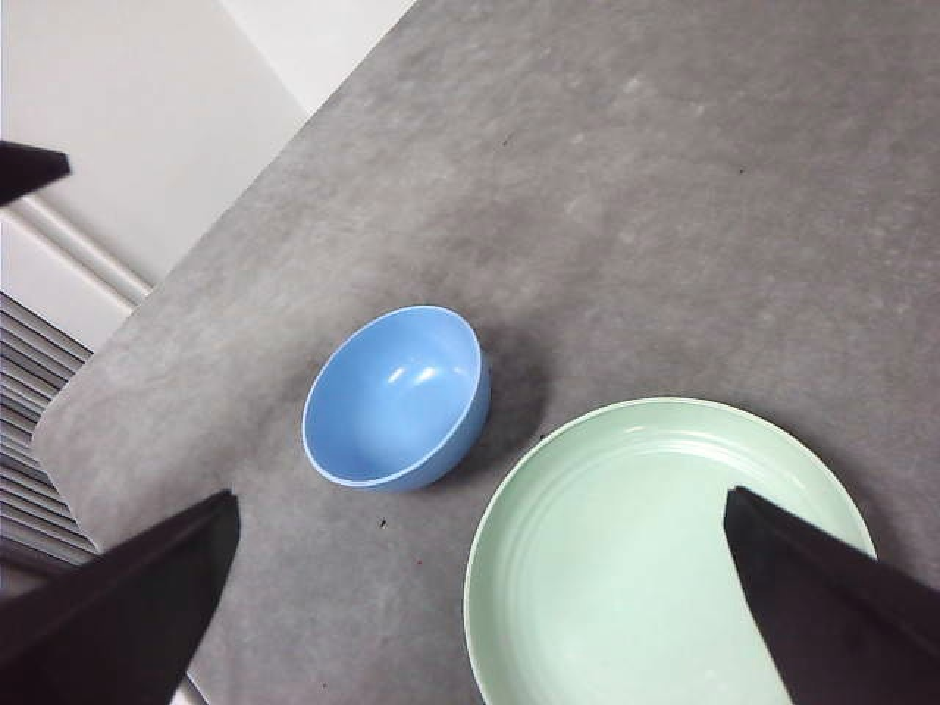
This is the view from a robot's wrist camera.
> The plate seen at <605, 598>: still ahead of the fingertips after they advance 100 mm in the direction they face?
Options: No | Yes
Yes
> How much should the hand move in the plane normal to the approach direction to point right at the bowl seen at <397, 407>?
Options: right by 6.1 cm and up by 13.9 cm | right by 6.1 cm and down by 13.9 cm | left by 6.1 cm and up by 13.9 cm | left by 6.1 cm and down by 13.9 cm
left by 6.1 cm and down by 13.9 cm
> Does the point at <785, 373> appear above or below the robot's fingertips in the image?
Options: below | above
above
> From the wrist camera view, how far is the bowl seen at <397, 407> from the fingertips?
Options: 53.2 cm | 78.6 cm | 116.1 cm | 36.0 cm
36.0 cm
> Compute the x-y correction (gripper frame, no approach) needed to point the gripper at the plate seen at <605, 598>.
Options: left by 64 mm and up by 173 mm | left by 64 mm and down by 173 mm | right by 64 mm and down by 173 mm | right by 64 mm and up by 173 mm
right by 64 mm and down by 173 mm
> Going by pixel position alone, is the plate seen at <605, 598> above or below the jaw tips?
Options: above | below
below
